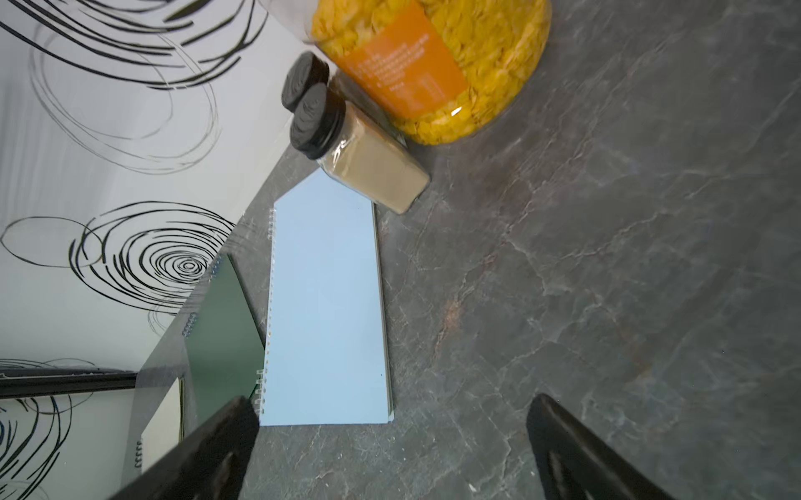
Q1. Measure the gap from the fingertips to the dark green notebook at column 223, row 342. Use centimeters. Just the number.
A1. 42.7

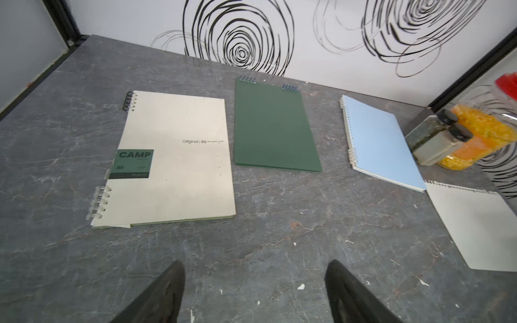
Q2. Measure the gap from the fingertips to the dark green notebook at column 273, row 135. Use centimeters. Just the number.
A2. 33.2

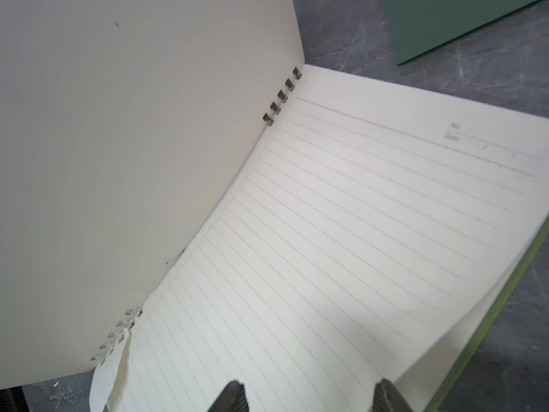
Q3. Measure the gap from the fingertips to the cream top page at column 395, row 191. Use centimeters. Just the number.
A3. 9.9

